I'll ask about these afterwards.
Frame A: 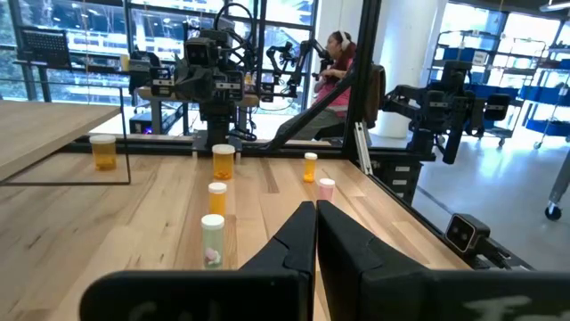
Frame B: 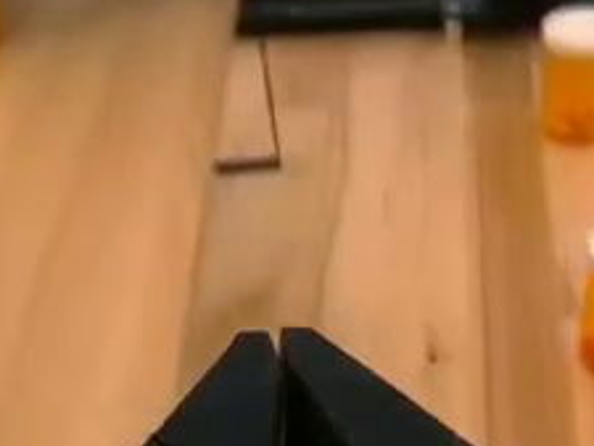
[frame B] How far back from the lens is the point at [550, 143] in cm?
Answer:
It's about 52.4cm away.
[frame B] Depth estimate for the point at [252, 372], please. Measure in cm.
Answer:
It's 9.0cm away.
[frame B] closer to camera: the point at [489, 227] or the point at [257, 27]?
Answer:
Going with the point at [489, 227].
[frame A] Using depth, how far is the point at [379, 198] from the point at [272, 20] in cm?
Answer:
Roughly 426.6cm in a straight line.
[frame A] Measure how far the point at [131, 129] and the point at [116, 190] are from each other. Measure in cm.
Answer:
Somewhere around 219.3cm.
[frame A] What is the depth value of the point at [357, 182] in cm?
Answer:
Looks like 67.0cm.
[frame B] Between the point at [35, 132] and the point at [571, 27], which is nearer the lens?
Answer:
It looks like the point at [35, 132] is nearer.
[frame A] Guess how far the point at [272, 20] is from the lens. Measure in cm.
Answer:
About 424.1cm from the camera.
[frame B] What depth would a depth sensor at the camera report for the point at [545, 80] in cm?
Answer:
51.4cm.
